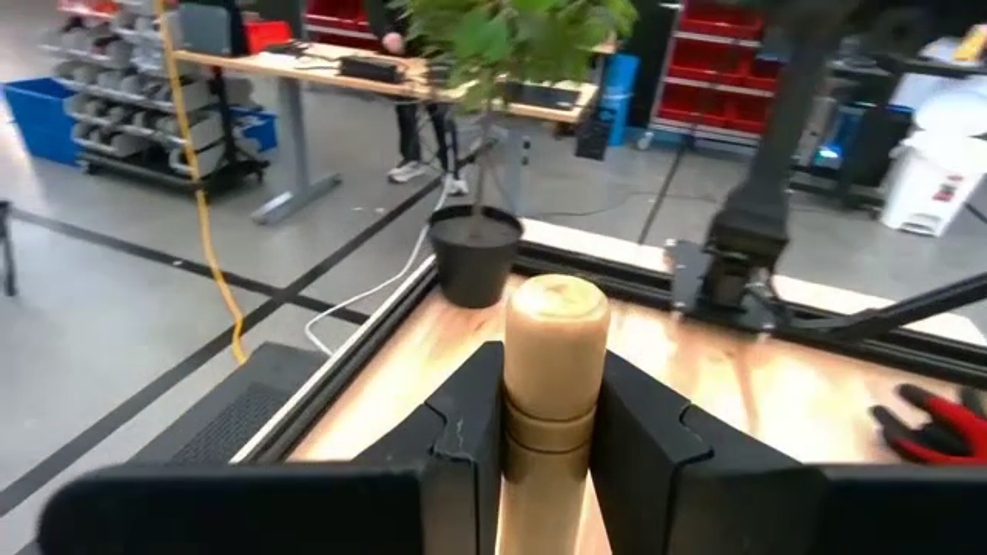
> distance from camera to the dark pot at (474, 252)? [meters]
Approximately 0.572 meters.
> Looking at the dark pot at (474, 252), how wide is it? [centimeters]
Approximately 9.4 centimeters.
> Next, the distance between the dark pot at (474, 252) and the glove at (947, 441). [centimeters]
Approximately 49.1 centimeters.
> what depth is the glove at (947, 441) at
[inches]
Approximately 17.9 inches.
